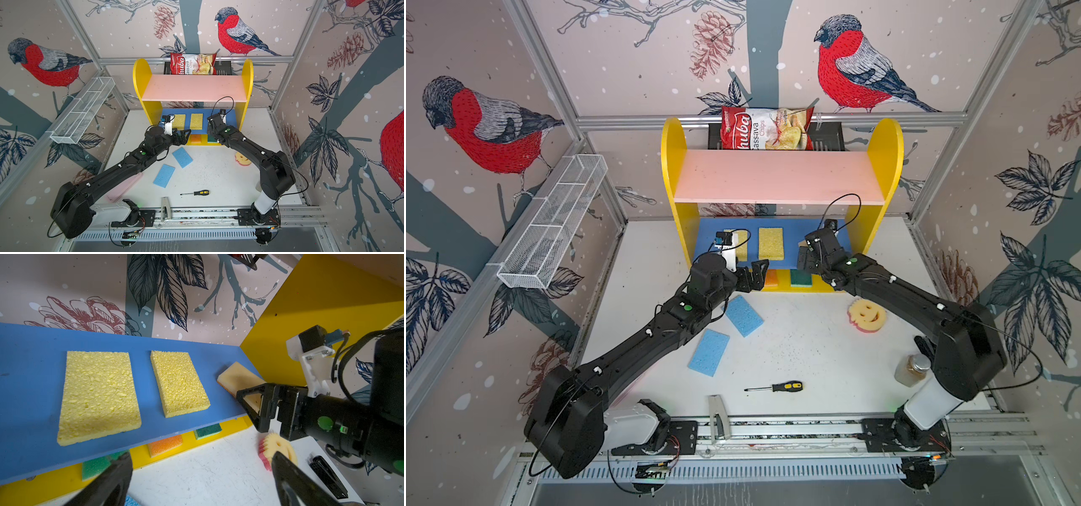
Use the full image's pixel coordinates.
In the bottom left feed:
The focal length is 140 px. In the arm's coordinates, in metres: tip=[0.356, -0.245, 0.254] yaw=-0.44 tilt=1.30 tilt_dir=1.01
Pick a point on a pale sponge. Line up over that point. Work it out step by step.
Pale sponge: pixel (238, 378)
Where the gripper would land: (164, 490)
Gap right in the image: about 0.120 m
Gap up in the image: about 0.182 m
Image right, in the arm's axes = (cos(yaw), sin(yaw)) = (cos(-0.44), sin(-0.44)) = (0.905, -0.426)
Image up, in the arm's axes = (-sin(yaw), cos(yaw)) = (0.426, 0.905)
Move = gap right * image right + gap up * image up = 0.120 * (0.905, -0.426) + 0.182 * (0.426, 0.905) = (0.186, 0.114) m
New position = tip + move = (0.356, -0.245) + (0.186, 0.114) = (0.542, -0.131) m
Distance to move = sqrt(0.186^2 + 0.114^2) = 0.218 m
Lined up to begin with (within 0.02 m)? 0.218 >= 0.02, so no
